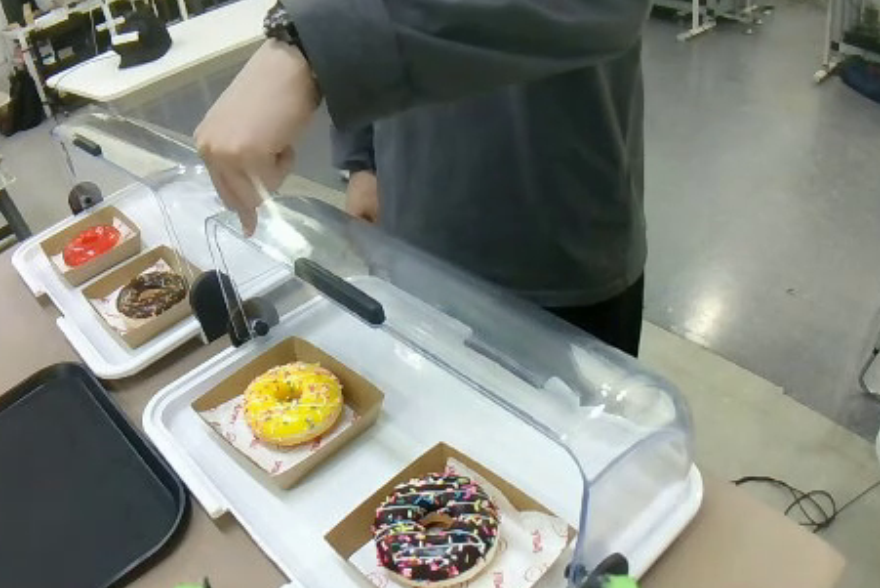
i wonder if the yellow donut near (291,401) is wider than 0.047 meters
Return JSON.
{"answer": true}
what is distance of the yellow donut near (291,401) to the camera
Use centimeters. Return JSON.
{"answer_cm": 64.0}
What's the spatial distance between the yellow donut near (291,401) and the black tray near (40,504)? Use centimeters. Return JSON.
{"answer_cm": 27.6}
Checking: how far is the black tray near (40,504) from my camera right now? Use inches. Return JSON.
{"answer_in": 25.0}
